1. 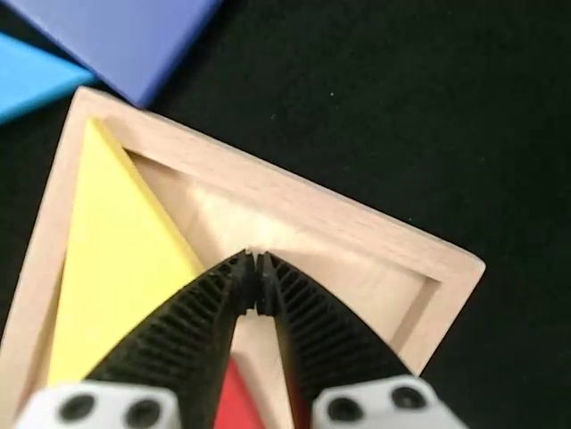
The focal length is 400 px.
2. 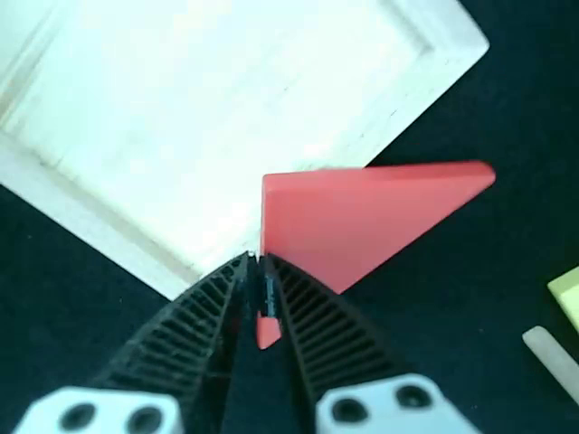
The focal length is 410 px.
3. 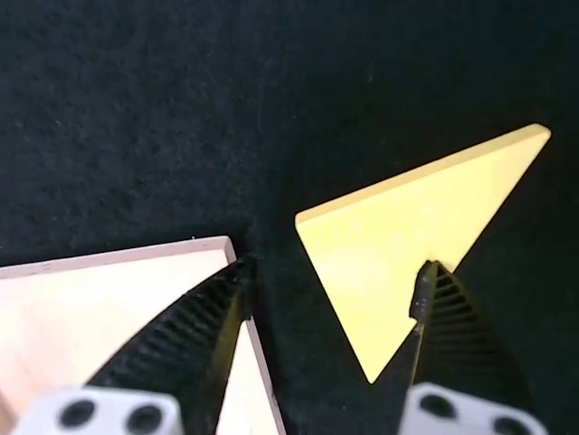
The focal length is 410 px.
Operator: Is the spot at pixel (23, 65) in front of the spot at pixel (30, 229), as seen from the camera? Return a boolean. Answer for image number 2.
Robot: True
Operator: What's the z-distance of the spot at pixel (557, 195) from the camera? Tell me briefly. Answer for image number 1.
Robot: The camera is 125 millimeters from the spot at pixel (557, 195).
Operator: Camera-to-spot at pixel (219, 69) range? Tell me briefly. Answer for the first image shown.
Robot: That's 110 millimeters.
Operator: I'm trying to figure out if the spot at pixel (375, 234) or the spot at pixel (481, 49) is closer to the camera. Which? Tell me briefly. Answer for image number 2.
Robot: The spot at pixel (481, 49) is the nearer one.
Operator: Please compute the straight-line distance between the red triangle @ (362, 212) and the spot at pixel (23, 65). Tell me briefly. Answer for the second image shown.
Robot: I'd say 105 millimeters.
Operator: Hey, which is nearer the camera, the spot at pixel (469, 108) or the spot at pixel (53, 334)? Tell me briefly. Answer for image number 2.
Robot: Looks like the spot at pixel (469, 108).
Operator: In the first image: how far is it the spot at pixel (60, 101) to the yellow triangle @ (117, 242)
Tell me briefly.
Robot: Roughly 42 millimeters in a straight line.
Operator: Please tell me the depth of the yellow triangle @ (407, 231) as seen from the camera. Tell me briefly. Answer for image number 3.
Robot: Close to 117 millimeters.
